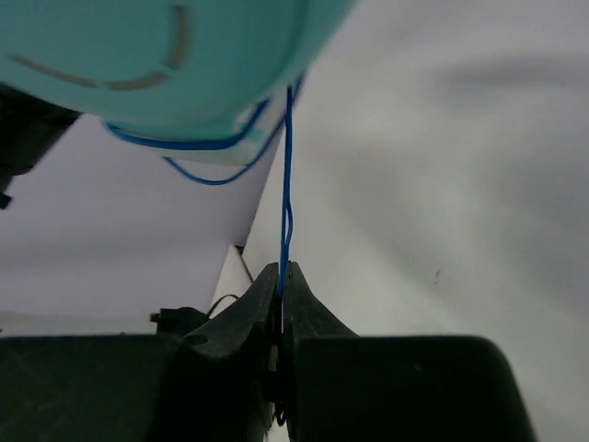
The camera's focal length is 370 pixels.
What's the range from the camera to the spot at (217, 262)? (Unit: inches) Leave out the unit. 30.7
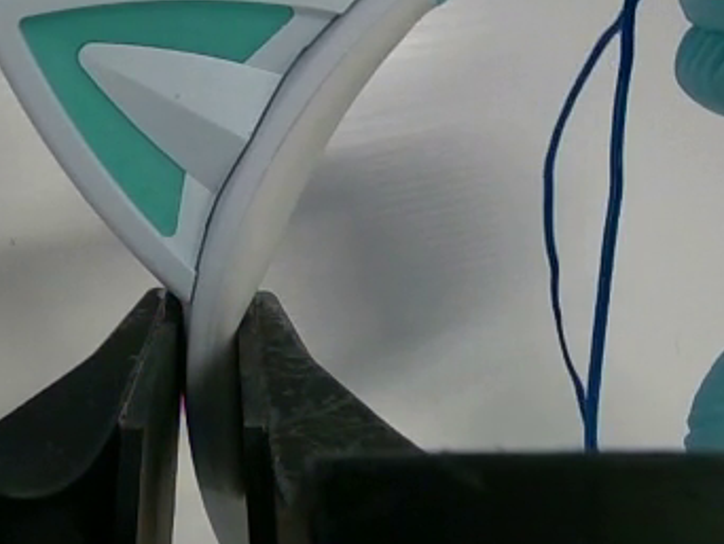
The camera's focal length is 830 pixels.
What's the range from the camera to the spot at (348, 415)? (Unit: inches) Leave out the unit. 3.6
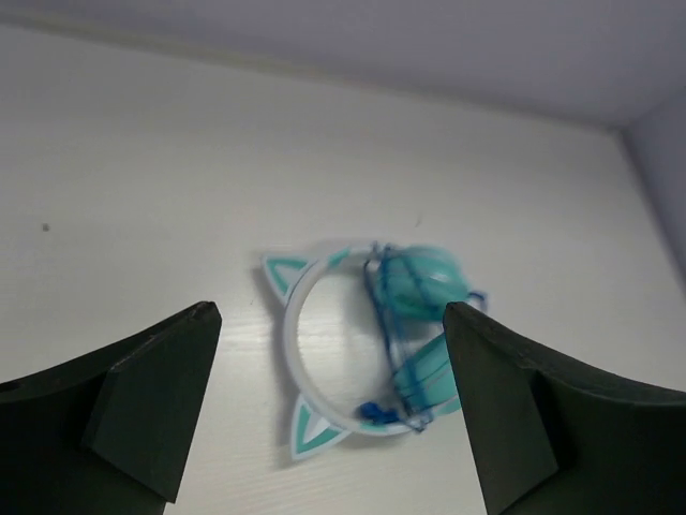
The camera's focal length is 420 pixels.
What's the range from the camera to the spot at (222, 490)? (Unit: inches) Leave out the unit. 12.7
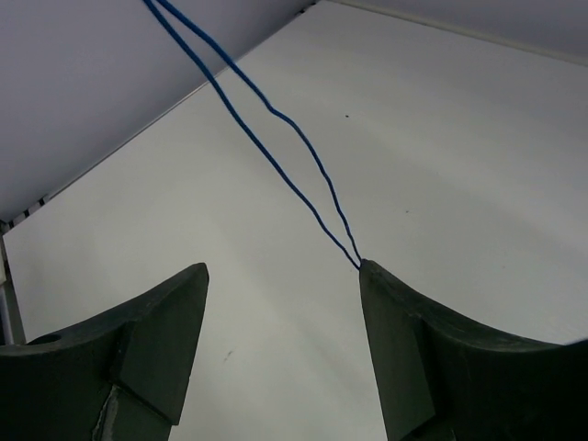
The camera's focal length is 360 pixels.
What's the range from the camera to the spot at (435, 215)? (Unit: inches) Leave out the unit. 14.2
